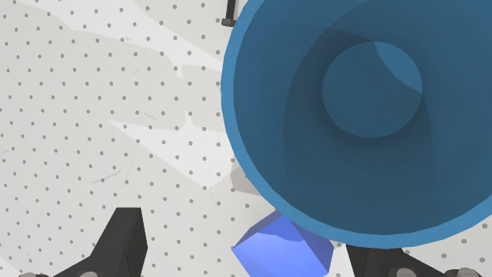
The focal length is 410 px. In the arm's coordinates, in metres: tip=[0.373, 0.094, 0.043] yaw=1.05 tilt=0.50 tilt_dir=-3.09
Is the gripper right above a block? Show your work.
Block: pixel (283, 249)
Spot straight below the gripper: (285, 183)
Offset right in the picture ~ 0.005 m
Offset up in the picture ~ -0.020 m
Picture right, in the arm's axes = (cos(yaw), sin(yaw)) = (cos(1.05), sin(1.05)) = (0.498, 0.867)
Picture up, in the arm's axes = (-sin(yaw), cos(yaw)) = (-0.867, 0.498)
Move = offset right * picture right + offset up * picture up = 0.005 * (0.498, 0.867) + (-0.020) * (-0.867, 0.498) = (0.020, -0.006) m
Target = tip + move = (0.373, 0.094) + (0.020, -0.006) = (0.393, 0.088) m
Distance to move = sqrt(0.020**2 + (-0.006)**2) = 0.021 m
Lined up (within 0.02 m)? 0.021 >= 0.02, so no
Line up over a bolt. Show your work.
Bolt: pixel (229, 15)
Spot straight below the gripper: (285, 183)
Offset right in the picture ~ -0.025 m
Offset up in the picture ~ 0.078 m
Picture right, in the arm's axes = (cos(yaw), sin(yaw)) = (cos(1.05), sin(1.05)) = (0.498, 0.867)
Picture up, in the arm's axes = (-sin(yaw), cos(yaw)) = (-0.867, 0.498)
Move = offset right * picture right + offset up * picture up = -0.025 * (0.498, 0.867) + 0.078 * (-0.867, 0.498) = (-0.080, 0.017) m
Target = tip + move = (0.373, 0.094) + (-0.080, 0.017) = (0.293, 0.111) m
Distance to move = sqrt((-0.080)**2 + 0.017**2) = 0.082 m
Lined up to begin with (within 0.02 m)? 0.082 >= 0.02, so no
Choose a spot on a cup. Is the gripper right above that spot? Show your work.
Cup: pixel (364, 115)
Spot straight below the gripper: (285, 183)
Offset right in the picture ~ 0.035 m
Offset up in the picture ~ 0.033 m
Picture right, in the arm's axes = (cos(yaw), sin(yaw)) = (cos(1.05), sin(1.05)) = (0.498, 0.867)
Picture up, in the arm's axes = (-sin(yaw), cos(yaw)) = (-0.867, 0.498)
Move = offset right * picture right + offset up * picture up = 0.035 * (0.498, 0.867) + 0.033 * (-0.867, 0.498) = (-0.011, 0.047) m
Target = tip + move = (0.373, 0.094) + (-0.011, 0.047) = (0.362, 0.141) m
Distance to move = sqrt((-0.011)**2 + 0.047**2) = 0.048 m
Lined up (within 0.02 m)? 0.048 >= 0.02, so no
